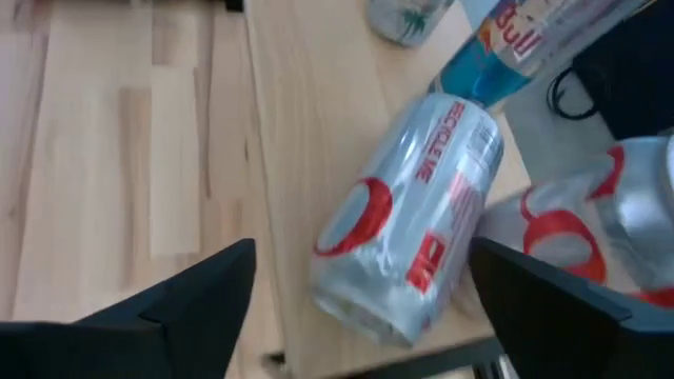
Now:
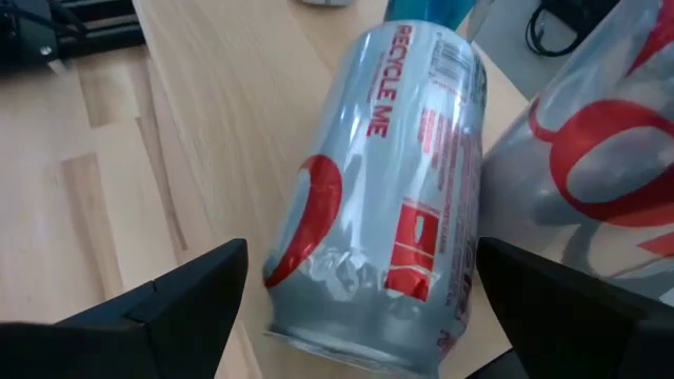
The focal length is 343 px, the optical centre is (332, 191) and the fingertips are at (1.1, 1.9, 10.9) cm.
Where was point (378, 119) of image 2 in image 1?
[425, 168]
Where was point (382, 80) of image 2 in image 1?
[434, 140]
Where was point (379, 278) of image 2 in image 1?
[402, 275]
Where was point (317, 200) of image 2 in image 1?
[372, 211]
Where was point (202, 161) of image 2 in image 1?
[273, 144]
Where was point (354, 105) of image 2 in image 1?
[408, 147]
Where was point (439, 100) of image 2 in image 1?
[468, 166]
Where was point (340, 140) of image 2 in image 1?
[391, 168]
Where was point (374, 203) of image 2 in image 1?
[404, 222]
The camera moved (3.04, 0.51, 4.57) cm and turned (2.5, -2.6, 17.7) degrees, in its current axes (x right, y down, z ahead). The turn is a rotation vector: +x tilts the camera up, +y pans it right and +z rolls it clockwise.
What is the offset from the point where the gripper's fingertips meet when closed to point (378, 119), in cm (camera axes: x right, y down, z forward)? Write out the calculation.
Match in image 1: (425, 168)
Lens distortion: small
Corrected for the turn = (425, 168) rotated by (-2.5, 2.6, -17.7) degrees = (432, 153)
Parallax in x = 432 − 378 = 54 px
Pixels from centre = 432 − 332 = 100 px
Depth = (focal length × move right − pixels from centre × move ahead) / parallax = (343 × 3.04 − 100 × 4.57) / 54 = (1042.72 − 457) / 54 = 585.72 / 54 = 10.8 cm
Right of the camera = (x − centre x) × depth / focal length = (378 − 332) × 10.8 / 343 = 1.4 cm
Down from the camera = (y − centre y) × depth / focal length = (119 − 191) × 10.8 / 343 = -2.3 cm
Offset = (right, down, depth) − fingertips = (1.4, -2.3, 10.8) − (1.1, 1.9, 10.9) = (0.3, -4.2, -0.1) cm
Between the fingers? no
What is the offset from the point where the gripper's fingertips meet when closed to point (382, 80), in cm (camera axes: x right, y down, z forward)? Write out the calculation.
Match in image 1: (434, 140)
Lens distortion: small
Corrected for the turn = (434, 140) rotated by (-2.5, 2.6, -17.7) degrees = (432, 123)
Parallax in x = 432 − 382 = 50 px
Pixels from centre = 432 − 332 = 100 px
Depth = (focal length × move right − pixels from centre × move ahead) / parallax = (343 × 3.04 − 100 × 4.57) / 50 = (1042.72 − 457) / 50 = 585.72 / 50 = 11.7 cm
Right of the camera = (x − centre x) × depth / focal length = (382 − 332) × 11.7 / 343 = 1.7 cm
Down from the camera = (y − centre y) × depth / focal length = (80 − 191) × 11.7 / 343 = -3.8 cm
Offset = (right, down, depth) − fingertips = (1.7, -3.8, 11.7) − (1.1, 1.9, 10.9) = (0.6, -5.7, 0.8) cm
Between the fingers? no
